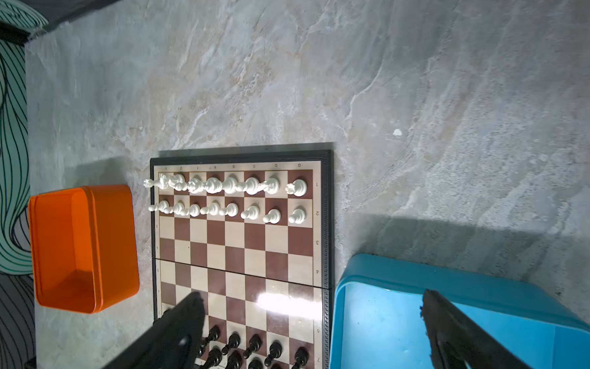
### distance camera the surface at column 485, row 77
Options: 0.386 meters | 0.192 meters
0.192 meters

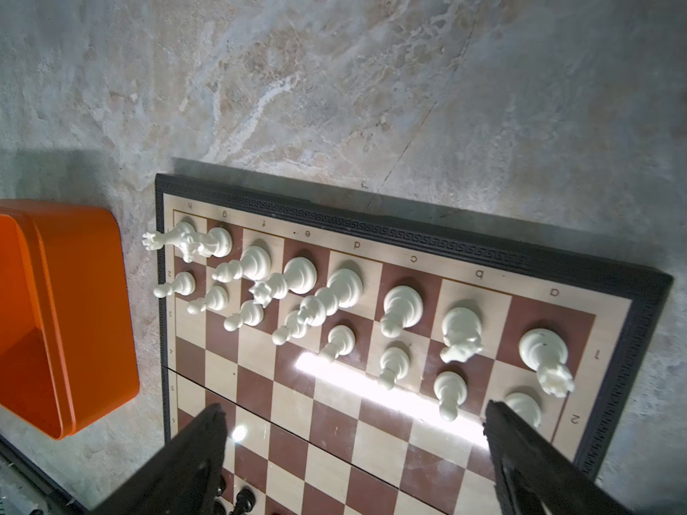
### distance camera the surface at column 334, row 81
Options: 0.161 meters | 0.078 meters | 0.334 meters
0.161 meters

